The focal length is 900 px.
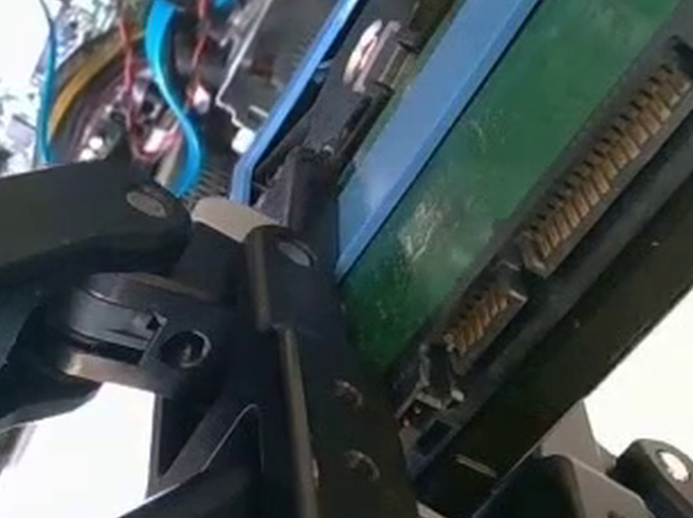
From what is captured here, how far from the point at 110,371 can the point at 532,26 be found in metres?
0.069

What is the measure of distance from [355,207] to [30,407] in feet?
0.196

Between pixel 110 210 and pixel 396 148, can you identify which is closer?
pixel 110 210

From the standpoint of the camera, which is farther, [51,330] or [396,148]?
[396,148]

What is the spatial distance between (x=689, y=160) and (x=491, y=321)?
0.029 meters

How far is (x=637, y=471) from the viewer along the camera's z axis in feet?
0.384

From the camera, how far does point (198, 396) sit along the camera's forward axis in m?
0.111

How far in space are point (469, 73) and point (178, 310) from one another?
0.170ft

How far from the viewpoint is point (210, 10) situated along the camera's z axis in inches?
11.72

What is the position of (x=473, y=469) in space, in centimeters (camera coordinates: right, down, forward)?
(1.6, 2.7, 11.5)

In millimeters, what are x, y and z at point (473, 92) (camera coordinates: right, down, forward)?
(18, -23, 125)

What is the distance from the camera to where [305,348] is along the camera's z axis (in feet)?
0.317

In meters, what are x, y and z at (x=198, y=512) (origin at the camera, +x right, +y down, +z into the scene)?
(-0.013, 0.022, 0.079)

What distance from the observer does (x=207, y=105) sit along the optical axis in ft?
0.961

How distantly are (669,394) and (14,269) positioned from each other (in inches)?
18.12

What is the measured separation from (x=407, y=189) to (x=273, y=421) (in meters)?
0.053

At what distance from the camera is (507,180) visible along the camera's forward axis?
0.361 feet

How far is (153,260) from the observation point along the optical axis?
109 mm

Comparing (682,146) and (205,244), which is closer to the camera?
(682,146)

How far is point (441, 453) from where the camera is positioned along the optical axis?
0.115 meters

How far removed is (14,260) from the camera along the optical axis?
0.090m
